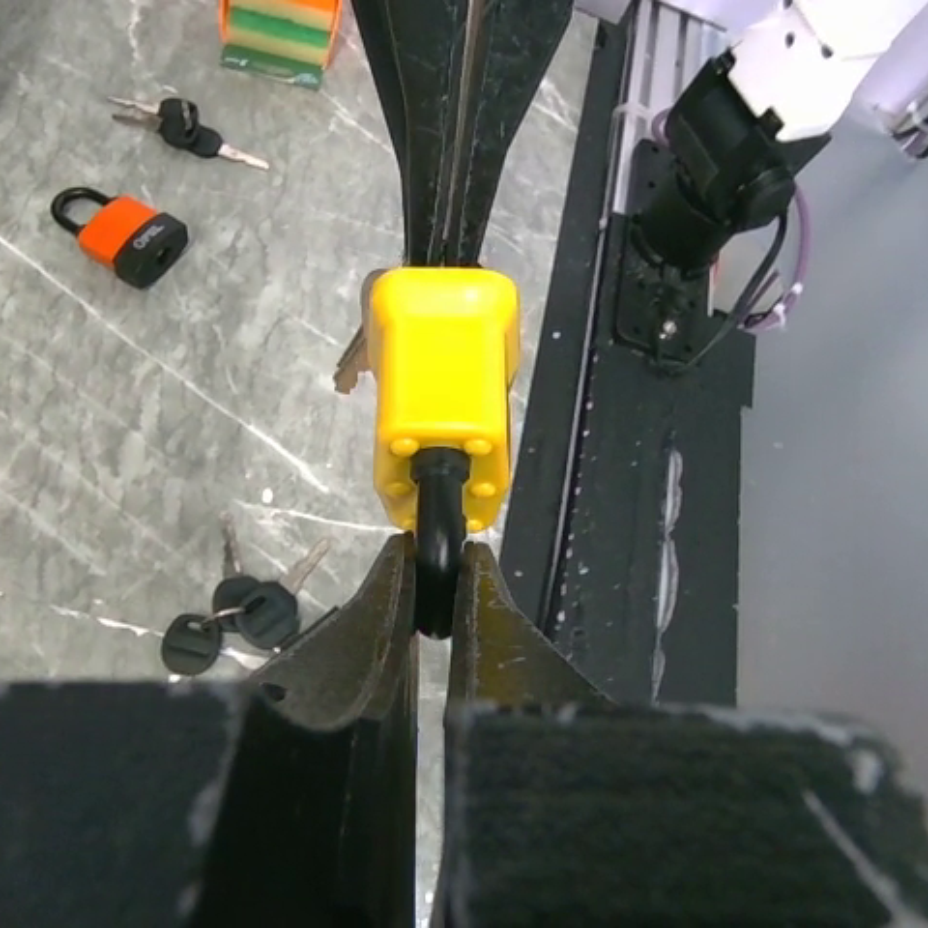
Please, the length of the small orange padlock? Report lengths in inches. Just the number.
3.0
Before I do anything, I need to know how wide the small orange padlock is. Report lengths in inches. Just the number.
1.7
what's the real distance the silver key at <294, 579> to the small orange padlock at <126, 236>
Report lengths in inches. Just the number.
8.4
